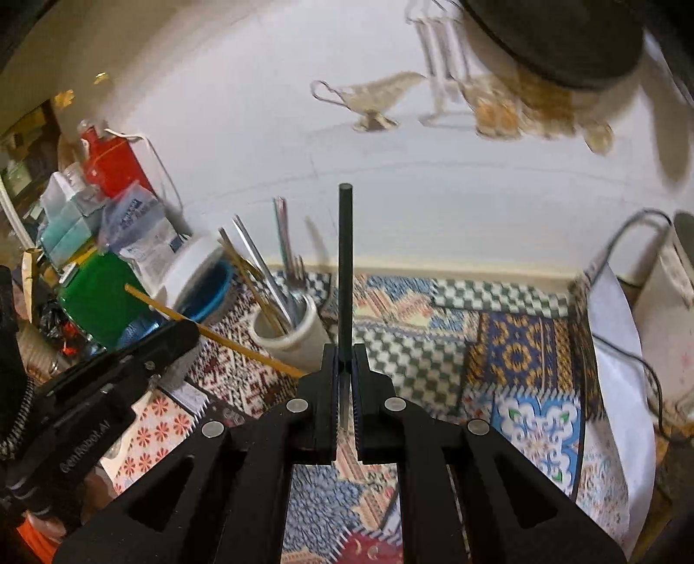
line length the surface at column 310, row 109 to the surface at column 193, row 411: 48 cm
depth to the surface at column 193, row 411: 36 cm
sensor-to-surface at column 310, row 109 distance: 28 cm
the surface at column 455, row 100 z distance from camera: 22 cm
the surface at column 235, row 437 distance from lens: 7 cm
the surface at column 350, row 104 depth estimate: 26 cm
